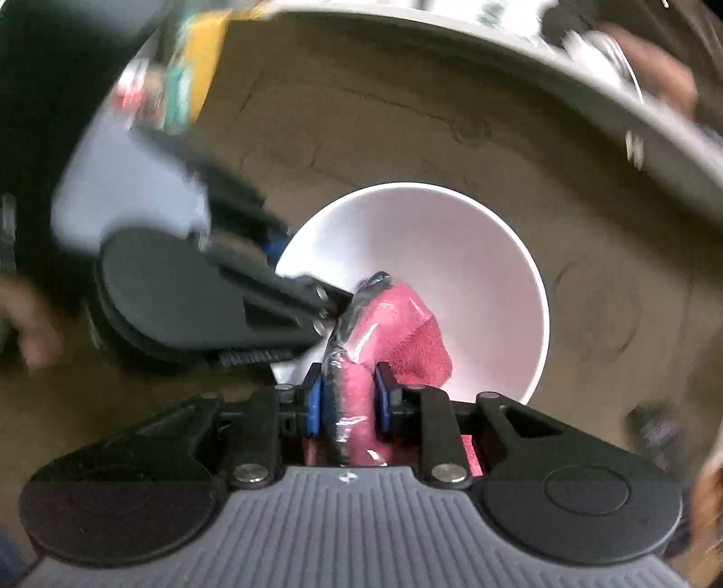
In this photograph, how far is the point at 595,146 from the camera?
27.6 cm

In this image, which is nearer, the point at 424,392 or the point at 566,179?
the point at 424,392

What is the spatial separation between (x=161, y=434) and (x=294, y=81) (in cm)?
42.8

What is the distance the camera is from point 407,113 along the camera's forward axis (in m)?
0.330

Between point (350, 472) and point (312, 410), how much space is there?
4.3 cm

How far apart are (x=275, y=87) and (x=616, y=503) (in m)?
0.478

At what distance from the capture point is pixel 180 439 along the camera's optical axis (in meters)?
0.065

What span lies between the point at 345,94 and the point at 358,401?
36.4cm

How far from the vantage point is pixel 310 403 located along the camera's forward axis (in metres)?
0.105

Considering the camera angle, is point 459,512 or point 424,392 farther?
point 424,392

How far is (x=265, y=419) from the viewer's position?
80 millimetres

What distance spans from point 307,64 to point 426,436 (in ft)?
1.455

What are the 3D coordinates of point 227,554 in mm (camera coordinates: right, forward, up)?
(-19, 37, -36)

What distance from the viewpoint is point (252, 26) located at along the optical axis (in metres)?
0.358

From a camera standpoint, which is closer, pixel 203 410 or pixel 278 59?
pixel 203 410

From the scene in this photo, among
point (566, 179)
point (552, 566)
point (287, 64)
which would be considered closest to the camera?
point (552, 566)

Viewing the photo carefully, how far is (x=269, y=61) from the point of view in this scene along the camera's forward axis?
361 mm

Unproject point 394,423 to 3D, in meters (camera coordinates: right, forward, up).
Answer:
(0.011, 0.102, -0.036)

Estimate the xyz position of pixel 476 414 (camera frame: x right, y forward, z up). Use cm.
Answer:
(3.4, 9.2, -3.1)

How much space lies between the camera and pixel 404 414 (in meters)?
0.101

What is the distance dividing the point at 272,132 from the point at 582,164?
1.177ft

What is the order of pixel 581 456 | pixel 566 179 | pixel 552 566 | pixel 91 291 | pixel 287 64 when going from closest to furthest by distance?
pixel 552 566 → pixel 581 456 → pixel 91 291 → pixel 566 179 → pixel 287 64

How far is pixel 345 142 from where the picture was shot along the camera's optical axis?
34.5 centimetres
